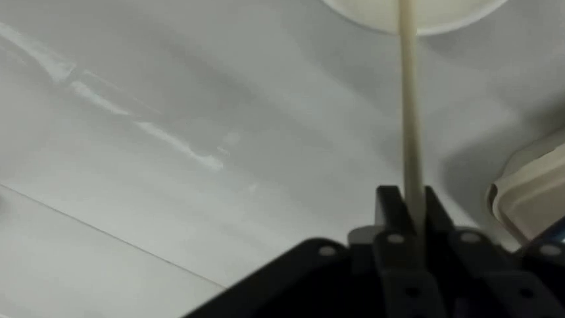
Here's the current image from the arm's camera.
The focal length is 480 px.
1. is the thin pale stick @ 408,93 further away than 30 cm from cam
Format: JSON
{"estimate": false}
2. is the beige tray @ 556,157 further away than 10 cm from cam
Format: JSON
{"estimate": true}
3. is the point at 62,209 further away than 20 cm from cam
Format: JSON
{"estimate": true}
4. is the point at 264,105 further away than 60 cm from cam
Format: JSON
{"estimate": false}
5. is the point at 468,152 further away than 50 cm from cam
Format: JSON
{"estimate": false}
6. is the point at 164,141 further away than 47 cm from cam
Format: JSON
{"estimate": false}
